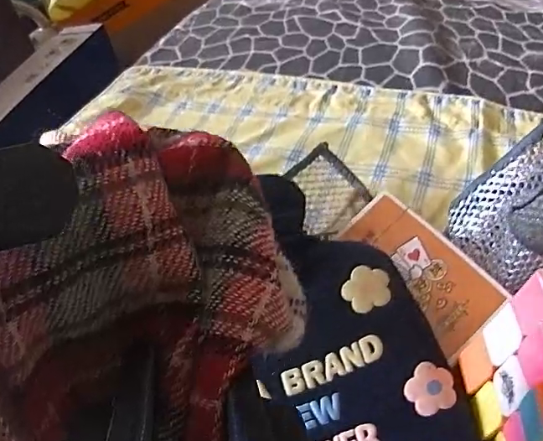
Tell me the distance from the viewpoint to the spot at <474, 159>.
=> 31.1 cm
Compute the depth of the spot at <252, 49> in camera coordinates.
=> 46.8 cm
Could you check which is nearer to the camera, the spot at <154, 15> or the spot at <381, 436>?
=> the spot at <381, 436>
